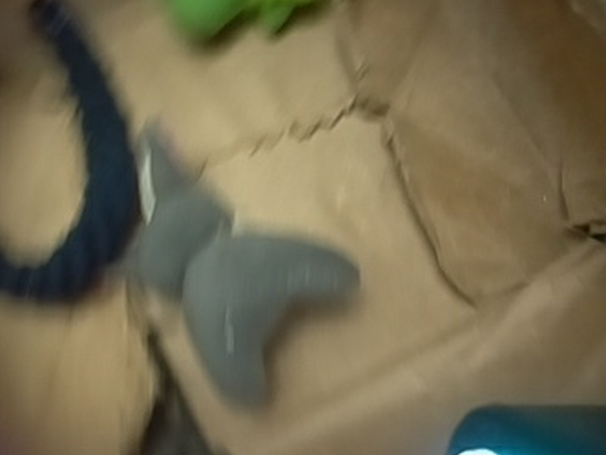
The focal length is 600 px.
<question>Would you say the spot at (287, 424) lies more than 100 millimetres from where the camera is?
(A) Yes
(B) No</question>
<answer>(A) Yes</answer>
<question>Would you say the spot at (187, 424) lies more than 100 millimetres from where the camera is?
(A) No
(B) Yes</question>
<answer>(B) Yes</answer>
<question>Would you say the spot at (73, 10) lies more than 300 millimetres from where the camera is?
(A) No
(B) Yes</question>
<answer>(A) No</answer>
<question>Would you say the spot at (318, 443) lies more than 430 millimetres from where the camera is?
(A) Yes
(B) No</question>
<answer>(B) No</answer>
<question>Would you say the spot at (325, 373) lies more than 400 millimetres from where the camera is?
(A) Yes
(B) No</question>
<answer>(B) No</answer>
